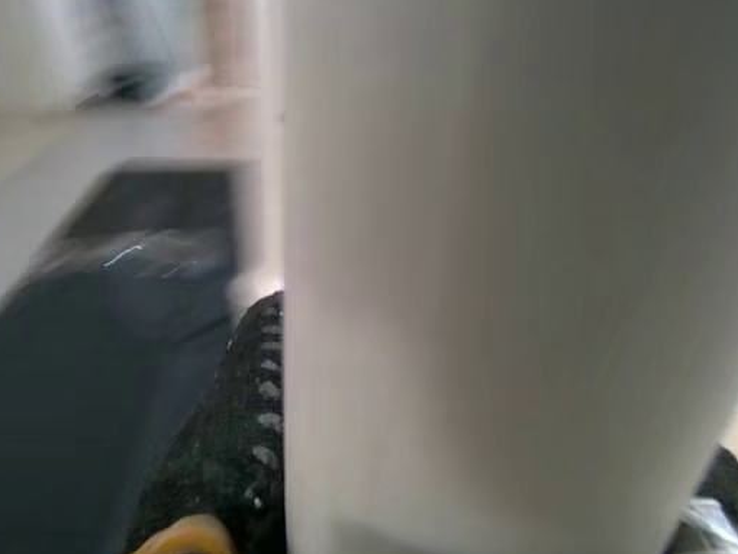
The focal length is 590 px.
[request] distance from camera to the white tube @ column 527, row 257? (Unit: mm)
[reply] 51 mm
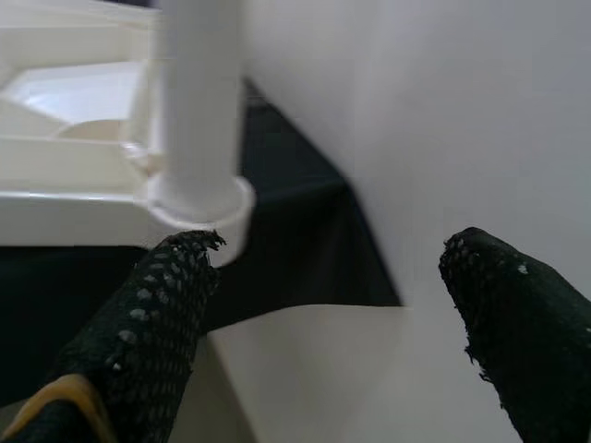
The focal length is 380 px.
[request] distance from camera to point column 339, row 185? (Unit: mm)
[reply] 288 mm
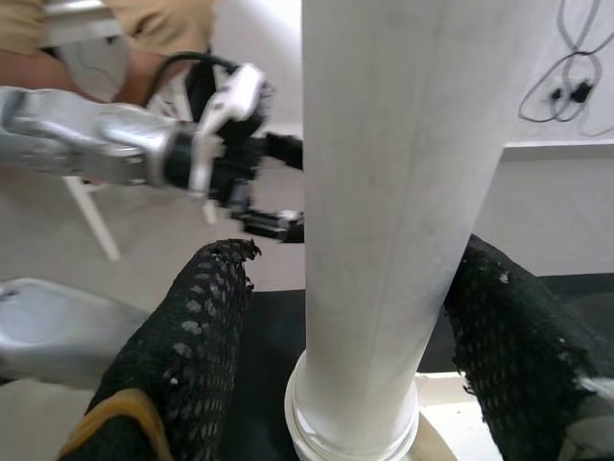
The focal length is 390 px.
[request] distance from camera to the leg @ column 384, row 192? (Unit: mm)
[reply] 60 mm
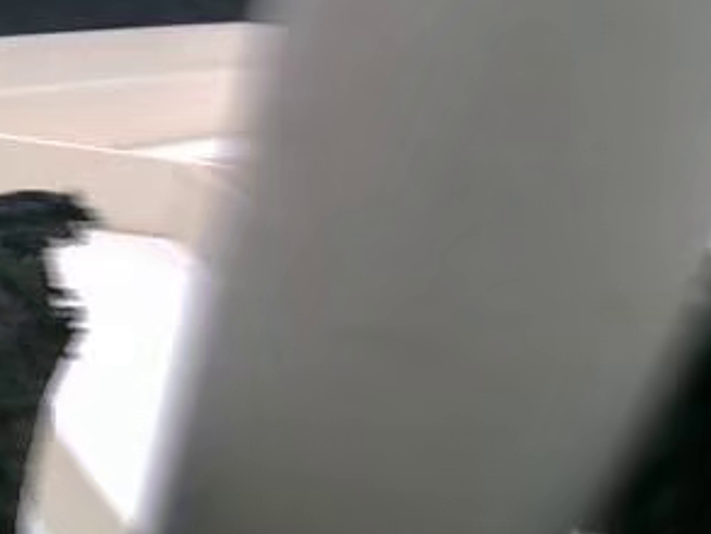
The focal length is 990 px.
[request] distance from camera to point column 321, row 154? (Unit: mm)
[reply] 63 mm
